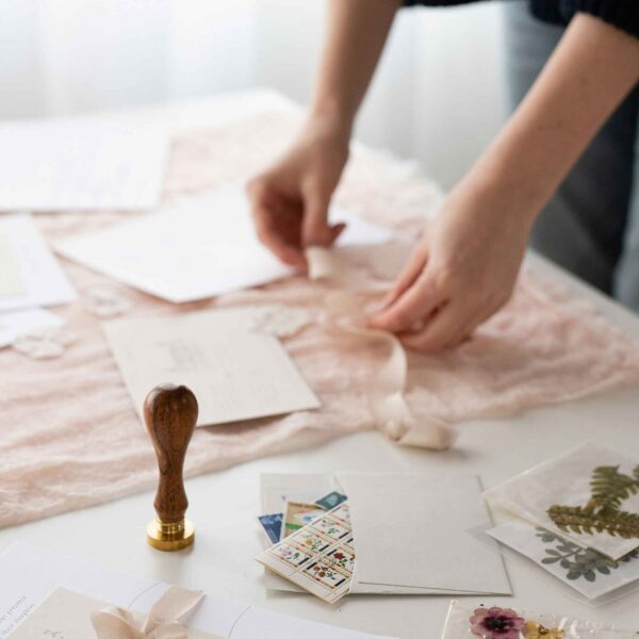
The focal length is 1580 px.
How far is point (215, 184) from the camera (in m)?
1.367
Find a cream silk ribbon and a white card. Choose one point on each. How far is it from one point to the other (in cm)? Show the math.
Cream silk ribbon: pixel (391, 367), depth ≈ 103.0 cm
White card: pixel (194, 248), depth ≈ 122.1 cm
Gap across the image ≈ 16.8 cm
Depth gap = 122.1 - 103.0 = 19.1 cm
Total distance = sqrt(gap across the image^2 + depth gap^2) = sqrt(16.8^2 + 19.1^2) = 25.4 cm
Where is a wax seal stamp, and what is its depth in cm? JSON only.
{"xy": [171, 456], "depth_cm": 82.8}
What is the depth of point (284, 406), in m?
0.979
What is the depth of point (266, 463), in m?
0.924
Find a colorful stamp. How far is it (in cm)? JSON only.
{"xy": [326, 574], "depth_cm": 81.7}
